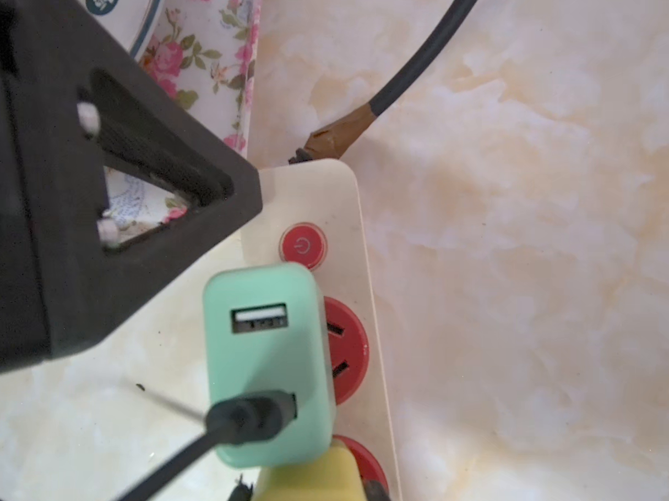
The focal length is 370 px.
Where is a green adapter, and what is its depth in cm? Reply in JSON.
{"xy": [266, 323], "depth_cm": 8.4}
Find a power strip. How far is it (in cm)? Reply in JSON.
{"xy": [306, 229], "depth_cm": 13.8}
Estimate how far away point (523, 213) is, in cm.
16.0
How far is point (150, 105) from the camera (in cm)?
9.3
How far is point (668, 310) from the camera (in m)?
0.15
